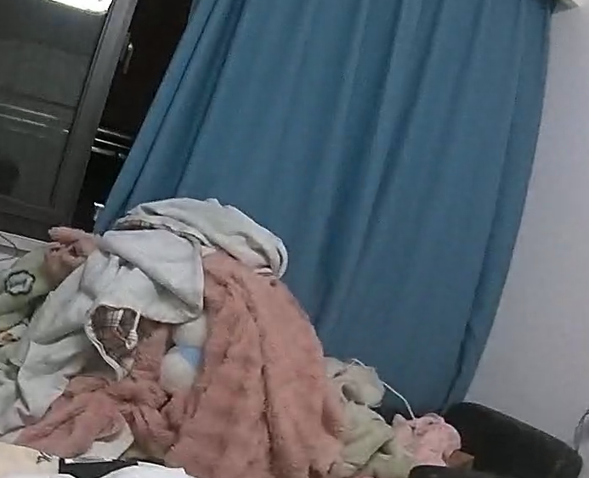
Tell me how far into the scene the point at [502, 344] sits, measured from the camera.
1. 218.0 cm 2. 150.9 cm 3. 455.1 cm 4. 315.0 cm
1. 218.0 cm
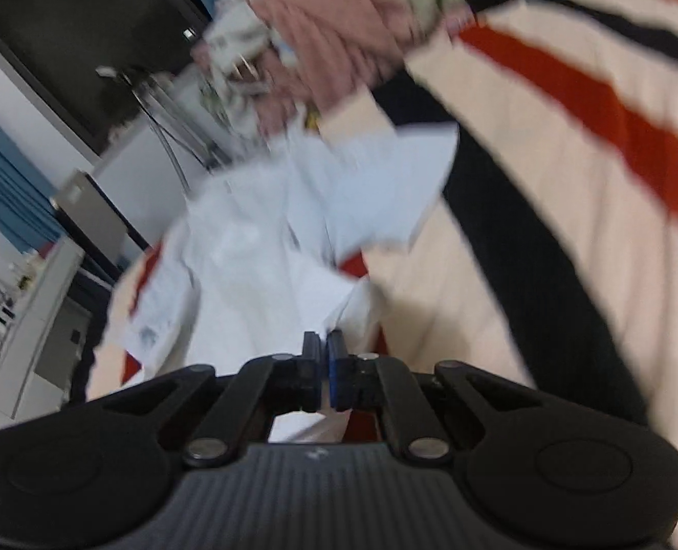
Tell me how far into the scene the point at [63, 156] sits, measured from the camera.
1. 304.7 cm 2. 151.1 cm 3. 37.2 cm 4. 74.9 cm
2. 151.1 cm
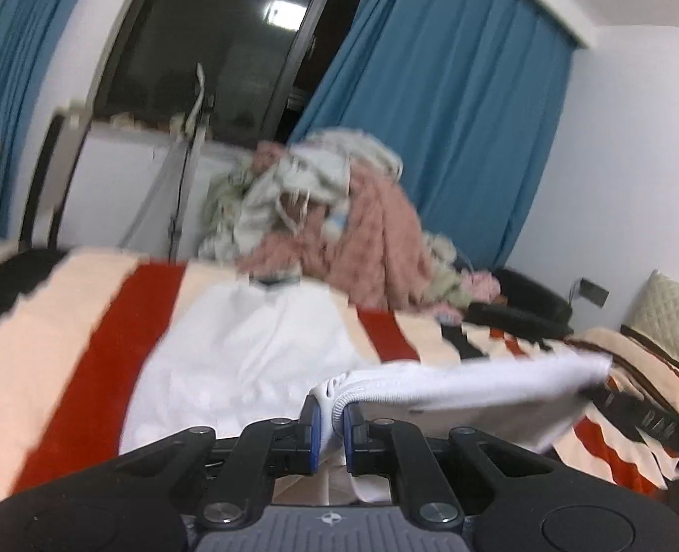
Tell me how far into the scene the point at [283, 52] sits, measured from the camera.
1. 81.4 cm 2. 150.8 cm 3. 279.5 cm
2. 150.8 cm
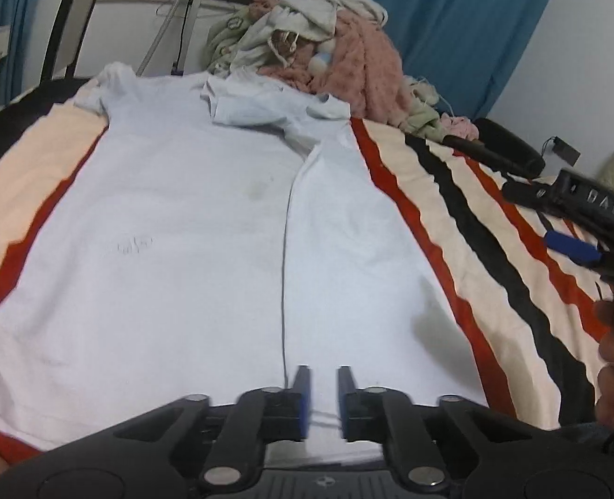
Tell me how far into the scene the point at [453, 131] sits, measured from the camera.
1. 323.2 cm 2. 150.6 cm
2. 150.6 cm
